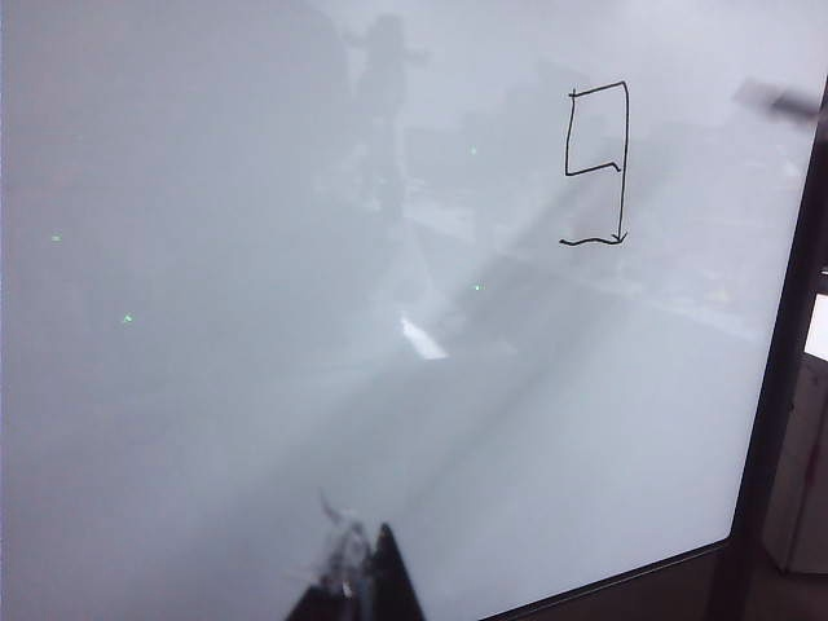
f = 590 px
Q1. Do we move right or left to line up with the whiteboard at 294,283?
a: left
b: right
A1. a

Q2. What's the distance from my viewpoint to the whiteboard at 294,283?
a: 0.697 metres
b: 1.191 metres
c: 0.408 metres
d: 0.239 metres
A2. c

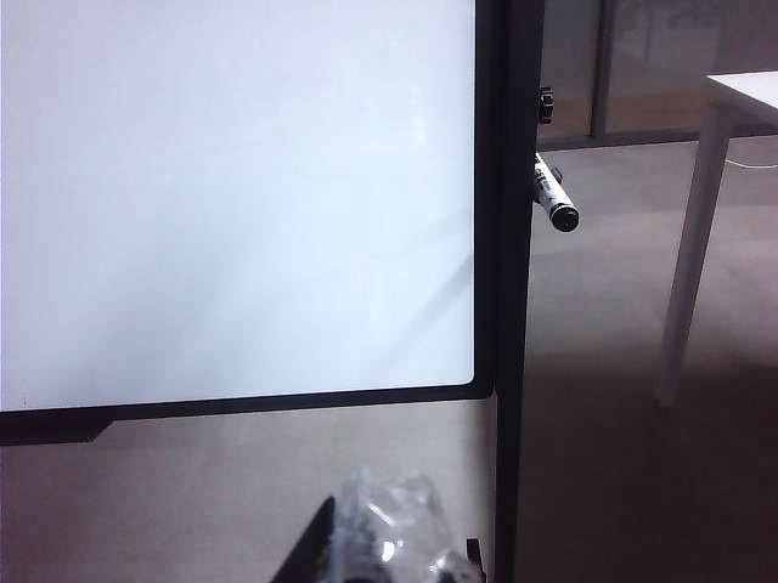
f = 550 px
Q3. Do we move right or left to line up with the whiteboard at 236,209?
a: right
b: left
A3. b

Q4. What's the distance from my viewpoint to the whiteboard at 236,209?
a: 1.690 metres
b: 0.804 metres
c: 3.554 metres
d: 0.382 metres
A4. d

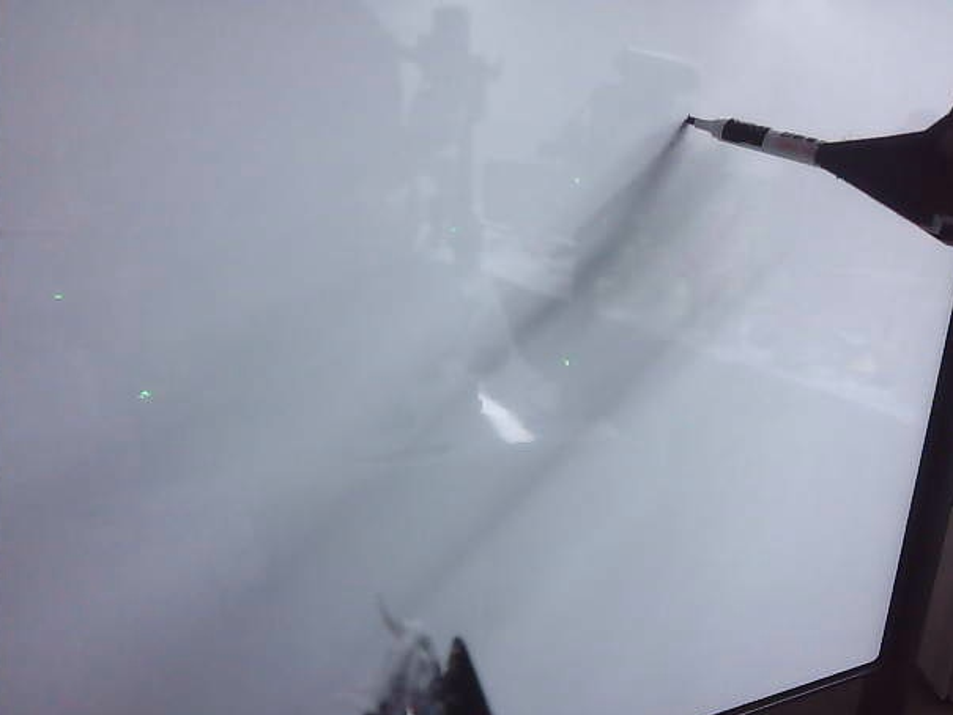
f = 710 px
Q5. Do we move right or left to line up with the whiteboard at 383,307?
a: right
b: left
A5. b

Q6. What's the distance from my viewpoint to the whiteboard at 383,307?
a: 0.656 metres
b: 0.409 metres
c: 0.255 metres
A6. b

